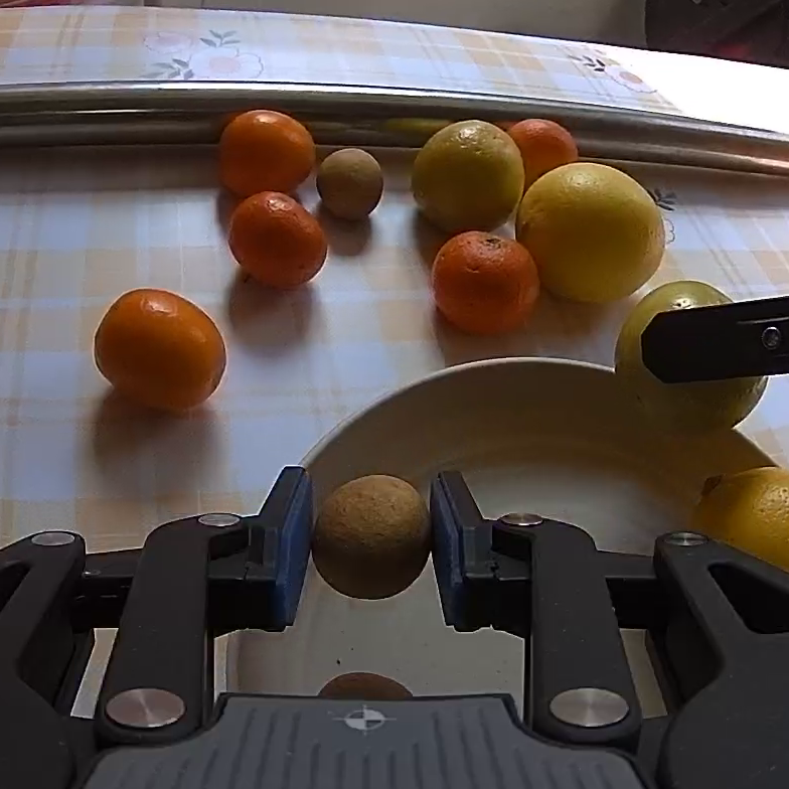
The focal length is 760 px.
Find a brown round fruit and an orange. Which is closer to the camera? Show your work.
Brown round fruit: at (371, 524), depth ≈ 13.9 cm
Orange: at (159, 347), depth ≈ 20.8 cm
Comparison: 13.9 < 20.8
Closer to the camera: brown round fruit
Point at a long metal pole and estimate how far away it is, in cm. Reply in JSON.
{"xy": [47, 116], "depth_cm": 28.7}
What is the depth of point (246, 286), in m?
0.271
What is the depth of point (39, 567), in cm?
8.6
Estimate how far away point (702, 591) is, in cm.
7.9
